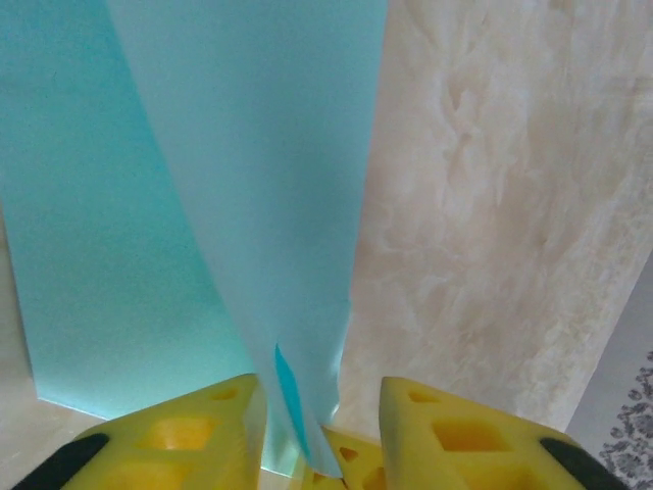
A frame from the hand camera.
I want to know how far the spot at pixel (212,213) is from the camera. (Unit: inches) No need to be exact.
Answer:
4
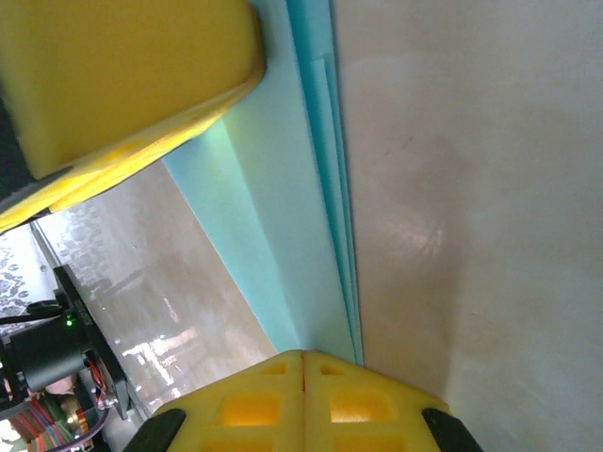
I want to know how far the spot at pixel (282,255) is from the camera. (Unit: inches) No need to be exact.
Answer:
3
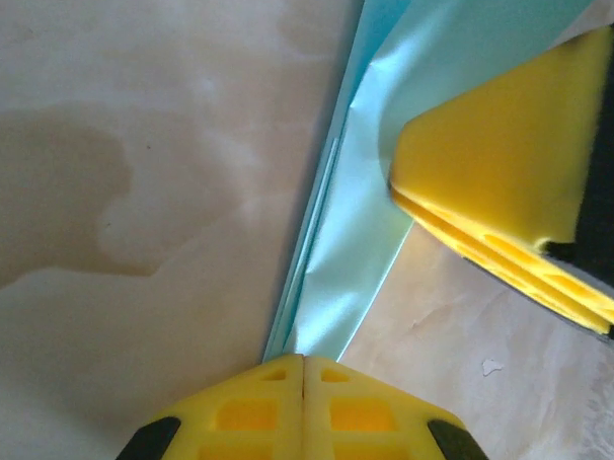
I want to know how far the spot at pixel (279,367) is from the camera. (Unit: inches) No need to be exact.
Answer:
3
